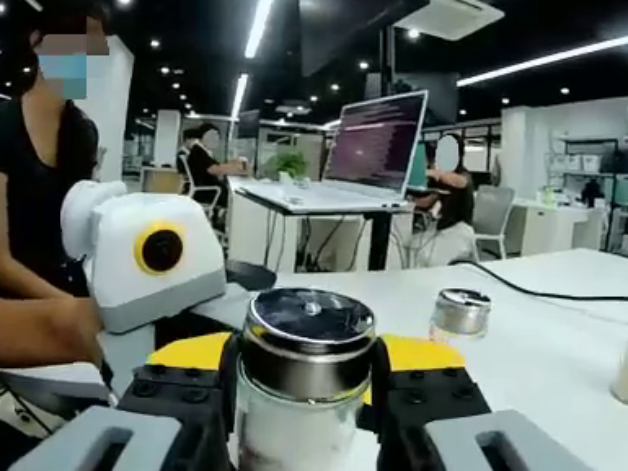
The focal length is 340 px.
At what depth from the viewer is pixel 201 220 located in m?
0.172

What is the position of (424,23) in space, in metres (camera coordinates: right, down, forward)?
(1.154, -2.099, 2.865)

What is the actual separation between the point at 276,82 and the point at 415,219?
421.4cm

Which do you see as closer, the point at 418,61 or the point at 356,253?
the point at 356,253

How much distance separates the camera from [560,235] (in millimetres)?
2800

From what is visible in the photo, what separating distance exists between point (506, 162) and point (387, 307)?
5602 millimetres

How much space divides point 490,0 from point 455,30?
603 millimetres

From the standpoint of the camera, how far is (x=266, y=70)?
538.6cm

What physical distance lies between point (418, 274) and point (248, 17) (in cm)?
432.4

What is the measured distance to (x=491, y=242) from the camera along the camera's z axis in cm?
227.1

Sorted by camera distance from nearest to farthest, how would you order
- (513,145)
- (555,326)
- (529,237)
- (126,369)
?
1. (126,369)
2. (555,326)
3. (529,237)
4. (513,145)

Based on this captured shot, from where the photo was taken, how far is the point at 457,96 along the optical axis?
5.911 feet

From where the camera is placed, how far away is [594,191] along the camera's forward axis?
3.940m

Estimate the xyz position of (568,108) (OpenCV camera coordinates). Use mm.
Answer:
(4159, -1856, 4156)

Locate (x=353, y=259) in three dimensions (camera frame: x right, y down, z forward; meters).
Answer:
(0.255, 0.163, 2.244)

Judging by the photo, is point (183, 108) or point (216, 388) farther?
point (183, 108)

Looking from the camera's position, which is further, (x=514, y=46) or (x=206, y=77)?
(x=206, y=77)

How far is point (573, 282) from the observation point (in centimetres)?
54.5

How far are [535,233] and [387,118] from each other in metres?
3.032

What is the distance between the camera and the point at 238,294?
202 mm

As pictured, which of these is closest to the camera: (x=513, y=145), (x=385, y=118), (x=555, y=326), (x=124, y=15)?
(x=555, y=326)

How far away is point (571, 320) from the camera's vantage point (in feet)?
1.247

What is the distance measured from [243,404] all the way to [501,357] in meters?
0.309
